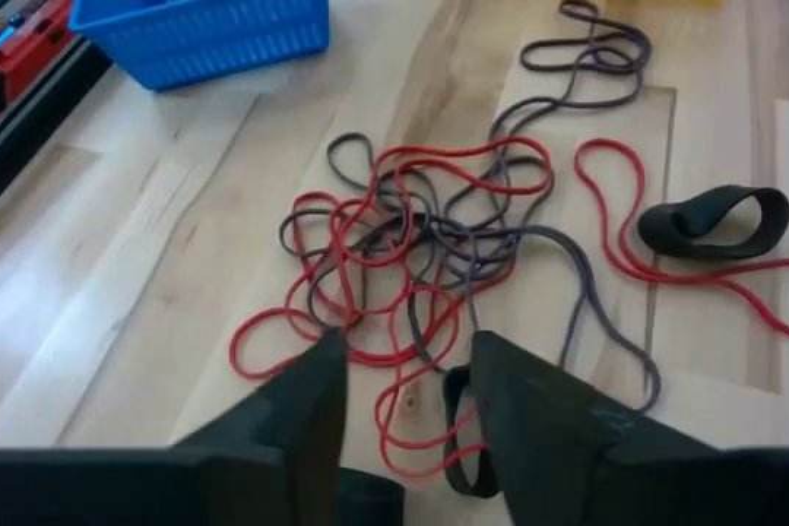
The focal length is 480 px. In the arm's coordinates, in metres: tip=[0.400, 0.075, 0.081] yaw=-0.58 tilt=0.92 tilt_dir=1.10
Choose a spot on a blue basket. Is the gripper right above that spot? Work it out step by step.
Blue basket: pixel (180, 43)
Going straight down, the gripper lands at: (427, 435)
Error right in the image ~ -0.128 m
Error up in the image ~ 0.217 m
Image right, in the arm's axes = (cos(yaw), sin(yaw)) = (cos(-0.58), sin(-0.58)) = (0.836, -0.548)
Image up, in the arm's axes = (-sin(yaw), cos(yaw)) = (0.548, 0.836)
Move = error right * image right + error up * image up = -0.128 * (0.836, -0.548) + 0.217 * (0.548, 0.836) = (0.012, 0.252) m
Target = tip + move = (0.400, 0.075) + (0.012, 0.252) = (0.412, 0.327) m
Distance to move = sqrt(0.012**2 + 0.252**2) = 0.252 m
Lined up (within 0.02 m)? 0.252 >= 0.02, so no
